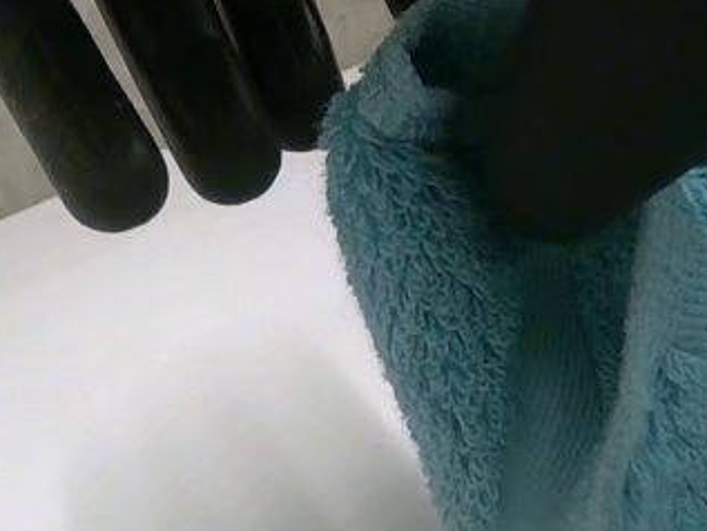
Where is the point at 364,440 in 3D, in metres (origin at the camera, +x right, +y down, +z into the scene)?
(0.004, 0.055, 0.281)

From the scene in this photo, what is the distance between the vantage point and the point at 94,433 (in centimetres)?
33.1

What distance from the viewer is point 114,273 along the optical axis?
1.522 ft

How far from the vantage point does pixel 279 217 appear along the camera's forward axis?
1.513 ft

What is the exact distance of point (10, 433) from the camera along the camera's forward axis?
1.148ft

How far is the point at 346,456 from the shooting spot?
27.7 centimetres

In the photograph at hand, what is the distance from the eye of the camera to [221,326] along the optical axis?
375 millimetres

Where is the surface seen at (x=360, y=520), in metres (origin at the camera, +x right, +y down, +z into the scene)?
(0.002, 0.072, 0.251)

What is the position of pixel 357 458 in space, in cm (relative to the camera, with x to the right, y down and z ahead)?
(0.1, 5.9, 27.5)

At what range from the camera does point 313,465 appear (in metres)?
0.277

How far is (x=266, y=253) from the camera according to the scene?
427mm

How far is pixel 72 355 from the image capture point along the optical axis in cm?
39.5
